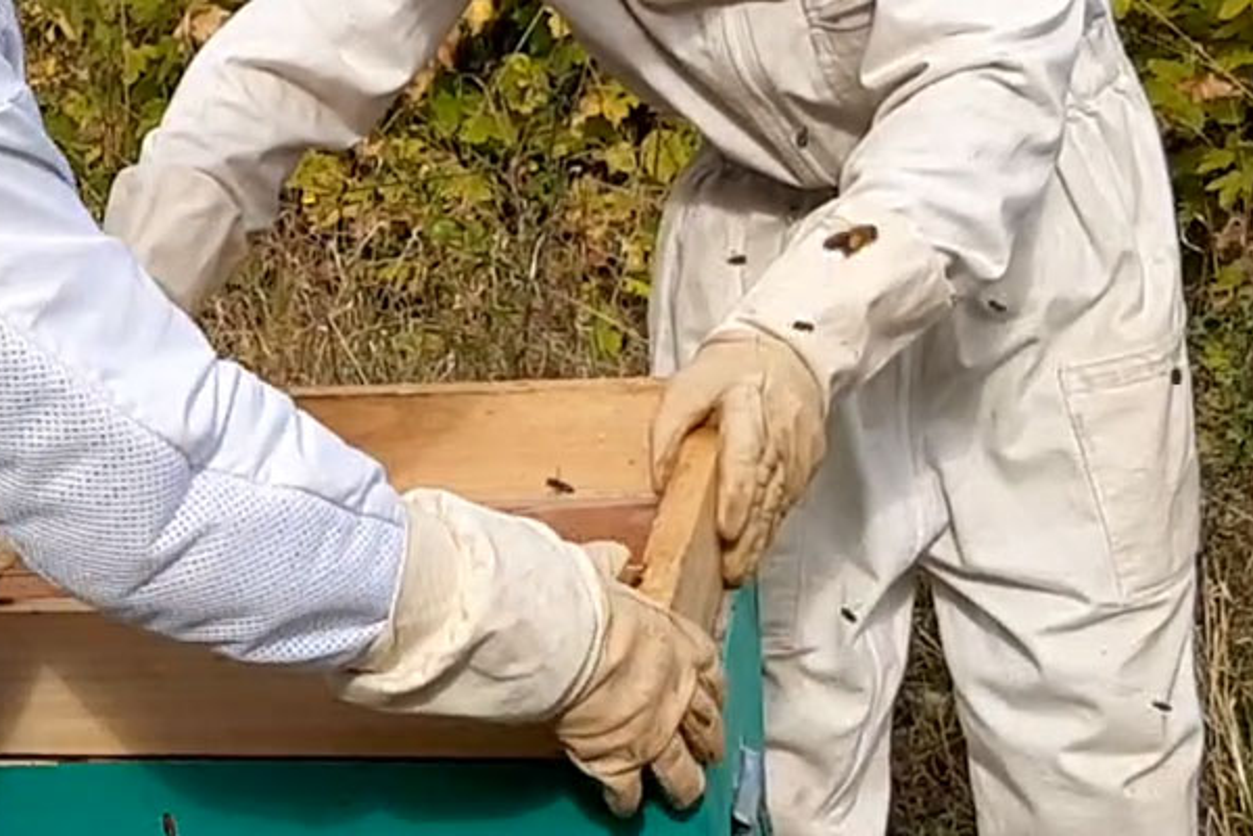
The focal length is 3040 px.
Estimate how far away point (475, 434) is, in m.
2.535
